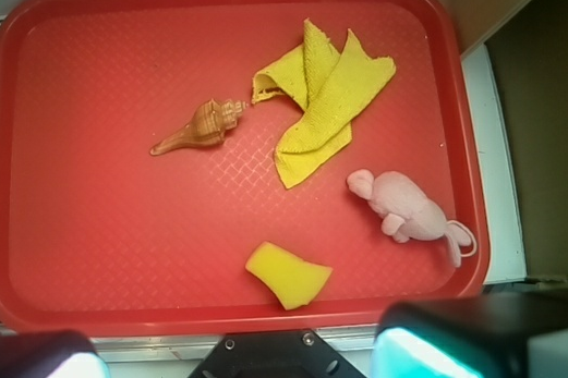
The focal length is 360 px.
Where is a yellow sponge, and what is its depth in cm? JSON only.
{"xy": [288, 273], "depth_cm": 26.4}
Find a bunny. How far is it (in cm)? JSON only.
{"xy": [409, 207], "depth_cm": 26.4}
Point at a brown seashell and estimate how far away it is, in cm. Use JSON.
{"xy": [201, 126], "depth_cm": 28.1}
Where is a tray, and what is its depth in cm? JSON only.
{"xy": [76, 216], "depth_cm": 30.0}
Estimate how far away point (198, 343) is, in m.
0.286
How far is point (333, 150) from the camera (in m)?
0.299
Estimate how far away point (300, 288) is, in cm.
26.5
